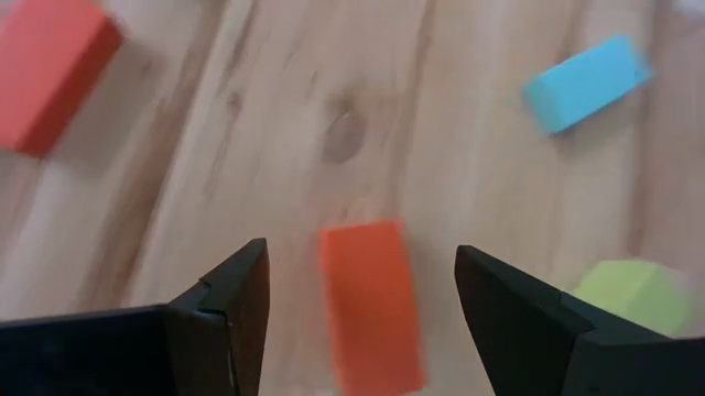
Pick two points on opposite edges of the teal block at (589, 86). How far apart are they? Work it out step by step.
True size ≈ 2.9 cm
Opposite edges: (572, 56), (601, 108)
Size in the image = √((601 - 572)² + (108 - 56)²) = 60 px
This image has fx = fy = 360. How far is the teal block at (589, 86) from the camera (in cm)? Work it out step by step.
Distance from the camera = focal length × true size / size in the image = 360 × 2.9 / 60 = 17.4 cm
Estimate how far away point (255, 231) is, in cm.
14.5
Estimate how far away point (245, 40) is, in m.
0.157
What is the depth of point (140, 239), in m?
0.138
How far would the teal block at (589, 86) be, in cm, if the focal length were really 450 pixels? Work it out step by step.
Distance from the camera = focal length × true size / size in the image = 450 × 2.9 / 60 = 21.8 cm
